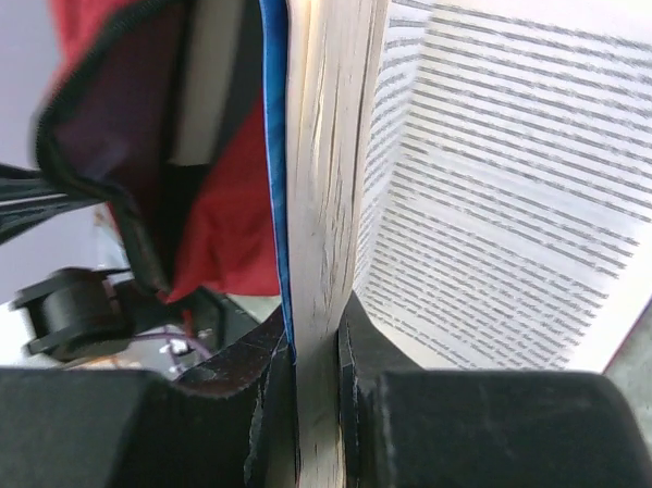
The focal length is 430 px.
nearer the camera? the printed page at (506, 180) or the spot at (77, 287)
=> The printed page at (506, 180)
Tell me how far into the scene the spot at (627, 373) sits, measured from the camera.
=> 19 cm
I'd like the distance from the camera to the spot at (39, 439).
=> 3 cm
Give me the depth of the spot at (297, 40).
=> 7 cm
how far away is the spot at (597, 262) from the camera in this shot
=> 19 cm
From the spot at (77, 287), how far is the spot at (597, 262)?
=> 43 cm
